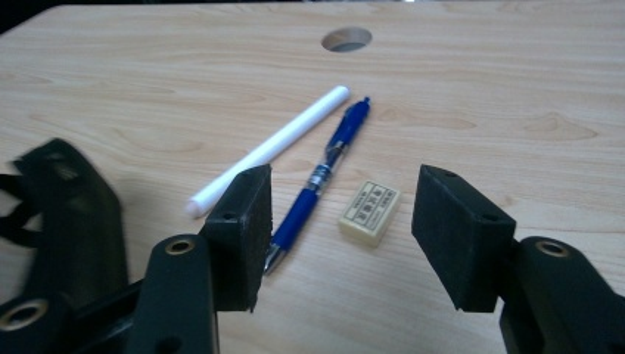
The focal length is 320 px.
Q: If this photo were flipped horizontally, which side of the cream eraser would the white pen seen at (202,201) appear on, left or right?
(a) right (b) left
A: a
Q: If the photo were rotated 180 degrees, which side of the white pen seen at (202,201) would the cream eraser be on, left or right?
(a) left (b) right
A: a
